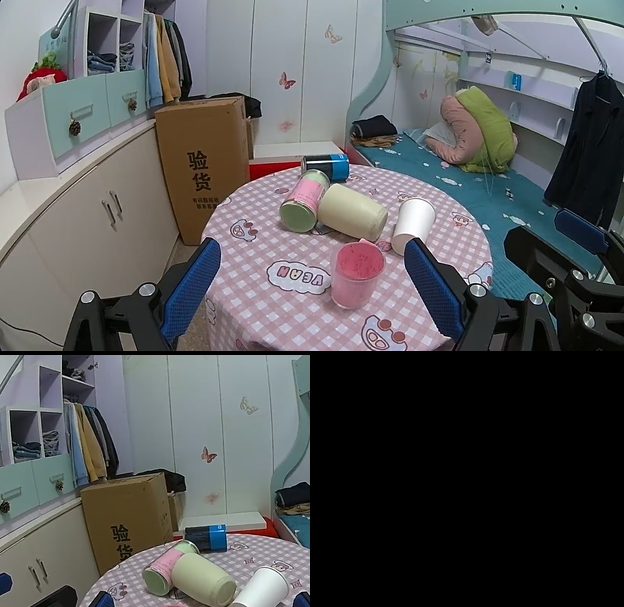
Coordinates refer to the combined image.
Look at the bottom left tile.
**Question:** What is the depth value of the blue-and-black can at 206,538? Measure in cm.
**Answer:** 57

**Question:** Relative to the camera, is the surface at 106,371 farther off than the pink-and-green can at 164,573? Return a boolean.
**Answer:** True

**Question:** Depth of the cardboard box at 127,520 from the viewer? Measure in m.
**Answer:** 1.27

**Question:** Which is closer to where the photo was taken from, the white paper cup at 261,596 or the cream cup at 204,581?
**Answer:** white paper cup

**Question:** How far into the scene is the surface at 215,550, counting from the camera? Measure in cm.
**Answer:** 58

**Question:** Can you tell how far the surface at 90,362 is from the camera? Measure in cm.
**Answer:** 182

